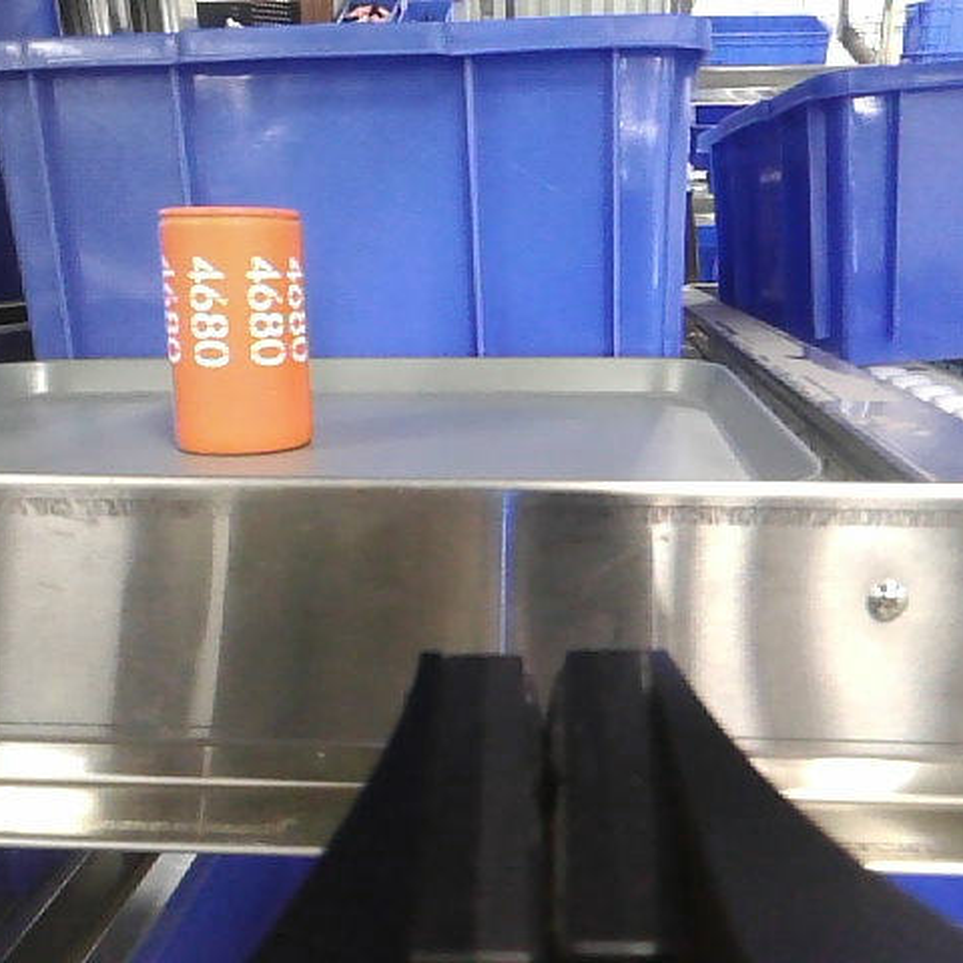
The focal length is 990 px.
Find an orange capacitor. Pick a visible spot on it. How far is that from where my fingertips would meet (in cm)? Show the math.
Where the fingertips would meet: at (535, 696), depth ≈ 12.0 cm
Orange capacitor: at (239, 332), depth ≈ 32.8 cm
Forward = object depth - fingertip depth = 32.8 - 12.0 = 20.8 cm
Right of the fingertips ≈ -9.7 cm
Down from the fingertips ≈ -6.9 cm
Distance = sqrt(forward^2 + right^2 + down^2) = sqrt(20.8^2 + (-9.7)^2 + (-6.9)^2) = 24.0 cm
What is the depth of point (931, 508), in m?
0.218
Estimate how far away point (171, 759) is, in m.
0.240
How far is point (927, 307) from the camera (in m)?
0.605
